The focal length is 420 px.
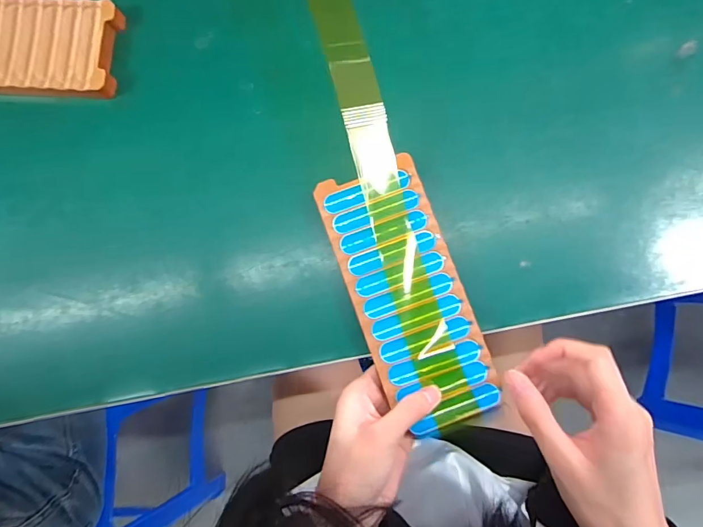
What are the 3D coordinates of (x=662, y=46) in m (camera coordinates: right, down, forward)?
(0.237, -0.165, 0.321)

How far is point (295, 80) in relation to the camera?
0.331 metres

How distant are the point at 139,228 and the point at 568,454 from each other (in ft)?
1.033

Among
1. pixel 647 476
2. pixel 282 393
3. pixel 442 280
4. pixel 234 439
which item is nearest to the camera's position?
pixel 647 476

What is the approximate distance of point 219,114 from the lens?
32.2 centimetres

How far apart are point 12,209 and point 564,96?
42.1 cm

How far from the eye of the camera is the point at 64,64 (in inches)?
12.64

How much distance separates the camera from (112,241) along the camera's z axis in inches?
12.28

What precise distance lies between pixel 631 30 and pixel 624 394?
275 mm

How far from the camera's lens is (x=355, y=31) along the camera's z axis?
0.279m

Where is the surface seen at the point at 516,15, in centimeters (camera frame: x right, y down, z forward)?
(12.6, -19.1, 32.4)

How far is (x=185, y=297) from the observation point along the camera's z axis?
1.019 ft

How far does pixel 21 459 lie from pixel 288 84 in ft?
1.701

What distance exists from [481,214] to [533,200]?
0.127 feet

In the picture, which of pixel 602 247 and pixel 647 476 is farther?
pixel 602 247

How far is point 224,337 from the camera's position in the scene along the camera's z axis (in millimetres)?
308

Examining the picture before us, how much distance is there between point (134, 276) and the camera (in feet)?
1.022

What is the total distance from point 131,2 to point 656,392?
3.493 ft

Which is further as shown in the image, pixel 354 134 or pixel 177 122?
pixel 177 122

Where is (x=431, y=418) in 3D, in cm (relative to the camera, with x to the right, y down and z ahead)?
(5.2, 10.2, 27.5)

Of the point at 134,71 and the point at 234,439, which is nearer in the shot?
the point at 134,71

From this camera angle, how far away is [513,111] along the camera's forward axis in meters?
0.317

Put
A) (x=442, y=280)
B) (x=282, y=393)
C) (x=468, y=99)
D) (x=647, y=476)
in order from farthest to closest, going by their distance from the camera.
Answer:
(x=282, y=393) → (x=468, y=99) → (x=442, y=280) → (x=647, y=476)
